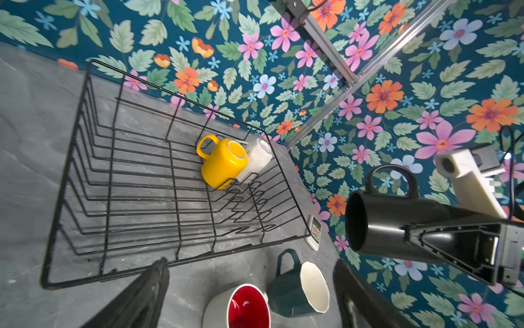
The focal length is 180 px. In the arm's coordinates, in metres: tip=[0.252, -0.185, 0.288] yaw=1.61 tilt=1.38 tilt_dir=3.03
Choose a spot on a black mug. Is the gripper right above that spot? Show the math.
Black mug: at (377, 219)
Going straight down, the gripper lands: below the picture
Error right in the picture ~ 0.184 m
Error up in the picture ~ 0.093 m
Picture right, in the arm's axes = (cos(yaw), sin(yaw)) = (cos(1.61), sin(1.61)) = (-0.039, 0.999)
Picture up, in the arm's axes = (-sin(yaw), cos(yaw)) = (-0.999, -0.039)
Move = error right * picture right + error up * picture up = 0.184 * (-0.039, 0.999) + 0.093 * (-0.999, -0.039) = (-0.100, 0.180) m
Goal = tip + move = (0.252, -0.185) + (-0.100, 0.180) = (0.152, -0.005) m
Distance to move = sqrt((-0.100)**2 + 0.180**2) = 0.206 m
Lined up (within 0.02 m)? 0.206 >= 0.02, so no
